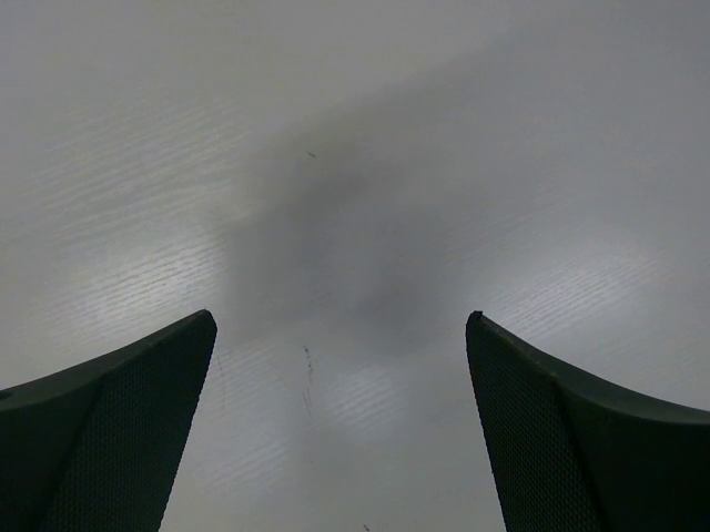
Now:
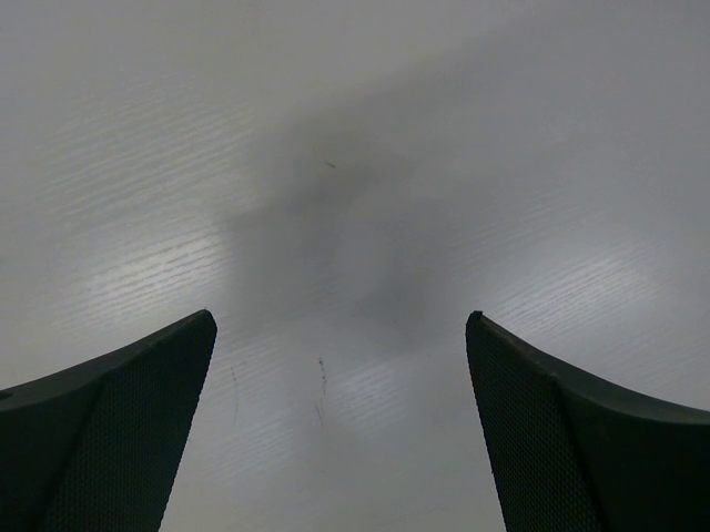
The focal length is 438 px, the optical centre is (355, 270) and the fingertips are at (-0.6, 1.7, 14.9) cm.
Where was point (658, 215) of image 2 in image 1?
[649, 215]
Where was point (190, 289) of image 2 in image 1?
[187, 292]
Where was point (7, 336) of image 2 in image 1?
[3, 341]
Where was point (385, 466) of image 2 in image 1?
[381, 465]
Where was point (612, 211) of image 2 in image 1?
[604, 211]
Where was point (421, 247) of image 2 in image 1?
[414, 250]
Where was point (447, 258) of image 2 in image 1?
[441, 260]
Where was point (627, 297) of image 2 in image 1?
[621, 296]
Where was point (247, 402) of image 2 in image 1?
[244, 406]
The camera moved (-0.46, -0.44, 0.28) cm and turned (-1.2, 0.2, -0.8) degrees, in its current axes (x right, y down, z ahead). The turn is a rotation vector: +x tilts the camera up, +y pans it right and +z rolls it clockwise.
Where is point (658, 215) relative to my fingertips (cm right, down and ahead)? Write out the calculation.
Match in image 1: (649, 215)
Lens distortion: small
Corrected for the turn = (649, 215) rotated by (1.2, -0.2, 0.8) degrees = (648, 210)
Shift in x = 648 - 658 = -10 px
Pixels from centre = 648 - 355 = 293 px
Depth = (focal length × move right - pixels from centre × move ahead) / shift = (438 × (-0.46) - 293 × 0.28) / (-10) = (-201.48 - 82.04) / (-10) = -283.52 / (-10) = 28.4 cm
Right of the camera ≈ 20.0 cm
Down from the camera ≈ -3.6 cm
From the fingertips = (right, down, depth) - fingertips = (20.0, -3.6, 28.4) - (-0.6, 1.7, 14.9) = (20.6, -5.3, 13.5) cm
Between the fingers? no
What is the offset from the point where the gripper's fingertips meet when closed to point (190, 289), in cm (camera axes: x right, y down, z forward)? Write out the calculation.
Match in image 1: (187, 292)
Lens distortion: small
Corrected for the turn = (187, 292) rotated by (1.2, -0.2, 0.8) degrees = (185, 280)
Shift in y = 280 - 289 = -9 px, too small to triangulate
Depth by eye ≈ 25.1 cm
Right of the camera = (x - centre x) × depth / focal length = (190 - 355) × 25.1 / 438 = -9.5 cm
Down from the camera = (y - centre y) × depth / focal length = (289 - 270) × 25.1 / 438 = 1.1 cm
From the fingertips = (right, down, depth) - fingertips = (-9.5, 1.1, 25.1) - (-0.6, 1.7, 14.9) = (-8.9, -0.6, 10.2) cm
Between the fingers? no
